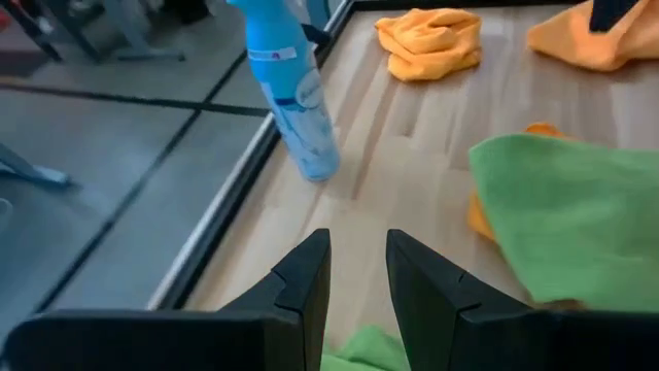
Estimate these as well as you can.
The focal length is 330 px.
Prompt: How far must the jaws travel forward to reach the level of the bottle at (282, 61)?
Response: 21.7 centimetres

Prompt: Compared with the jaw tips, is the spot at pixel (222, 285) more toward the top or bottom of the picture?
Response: Bottom

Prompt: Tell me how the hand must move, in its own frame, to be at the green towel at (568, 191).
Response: Right: 19.6 centimetres; down: 4.5 centimetres; forward: 17.4 centimetres

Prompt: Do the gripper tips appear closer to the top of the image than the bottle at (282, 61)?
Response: No

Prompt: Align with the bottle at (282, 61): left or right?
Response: Left

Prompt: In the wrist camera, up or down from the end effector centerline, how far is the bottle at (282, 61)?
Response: Up: 6.1 centimetres

